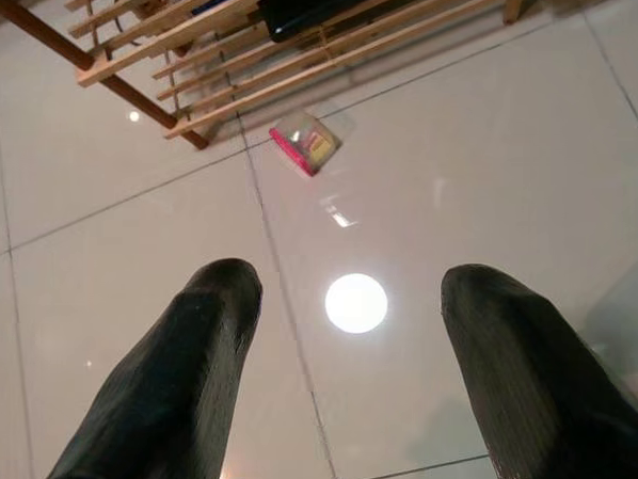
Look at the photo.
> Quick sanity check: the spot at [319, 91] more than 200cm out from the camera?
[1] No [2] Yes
[1] No
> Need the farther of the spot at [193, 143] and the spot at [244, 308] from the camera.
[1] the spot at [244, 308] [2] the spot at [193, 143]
[2] the spot at [193, 143]
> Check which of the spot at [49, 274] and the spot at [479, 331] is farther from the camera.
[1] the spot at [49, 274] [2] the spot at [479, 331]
[1] the spot at [49, 274]
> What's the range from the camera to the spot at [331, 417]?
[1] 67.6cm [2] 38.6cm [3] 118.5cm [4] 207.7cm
[1] 67.6cm
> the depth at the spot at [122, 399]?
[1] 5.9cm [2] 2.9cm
[1] 5.9cm
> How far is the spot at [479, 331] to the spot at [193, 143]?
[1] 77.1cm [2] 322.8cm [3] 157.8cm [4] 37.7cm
[1] 77.1cm
